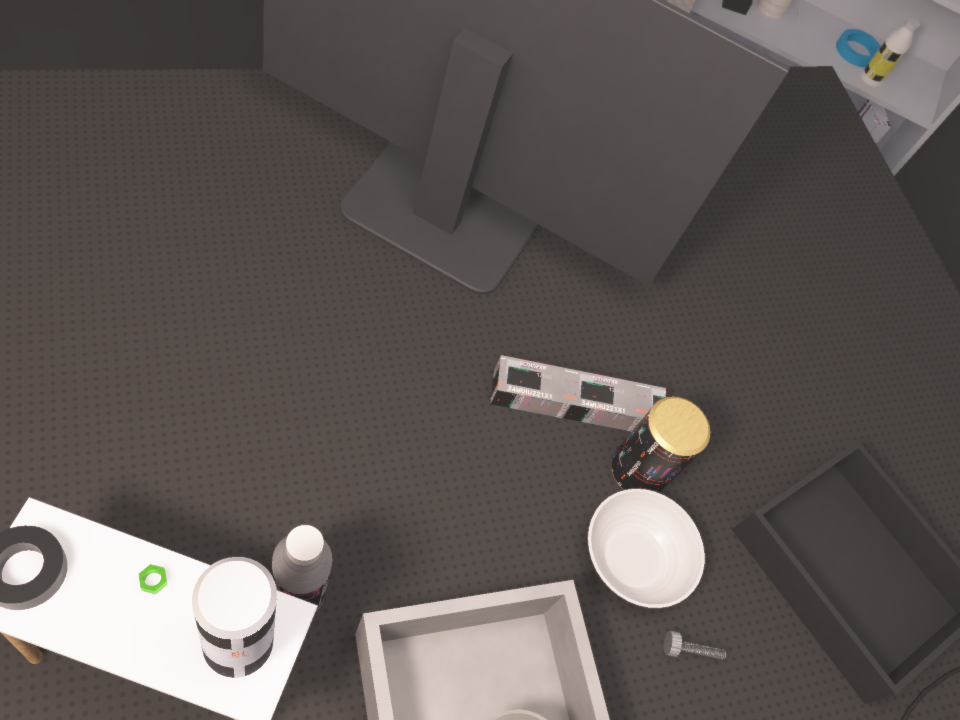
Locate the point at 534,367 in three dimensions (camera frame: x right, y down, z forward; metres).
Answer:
(0.061, 0.008, 1.013)

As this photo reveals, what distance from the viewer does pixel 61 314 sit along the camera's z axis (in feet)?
3.162

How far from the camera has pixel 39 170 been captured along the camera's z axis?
3.436 ft

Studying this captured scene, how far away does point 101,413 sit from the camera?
3.015 feet

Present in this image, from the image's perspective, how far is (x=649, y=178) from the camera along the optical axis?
0.937 meters

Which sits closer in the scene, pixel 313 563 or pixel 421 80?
pixel 313 563

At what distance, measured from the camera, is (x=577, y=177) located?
0.983 metres

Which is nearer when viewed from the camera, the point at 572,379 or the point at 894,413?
the point at 572,379

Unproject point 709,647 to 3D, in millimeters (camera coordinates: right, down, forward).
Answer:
(232, 290, 916)

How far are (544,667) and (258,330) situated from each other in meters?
0.469

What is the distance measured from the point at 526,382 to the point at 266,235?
1.164 ft

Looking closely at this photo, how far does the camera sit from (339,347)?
101.5cm

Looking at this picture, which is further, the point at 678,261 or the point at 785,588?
the point at 678,261

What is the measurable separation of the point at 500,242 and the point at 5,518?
61.9cm

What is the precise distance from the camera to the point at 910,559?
103.1cm

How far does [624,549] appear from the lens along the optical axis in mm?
961

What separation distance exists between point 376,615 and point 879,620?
55.9 cm

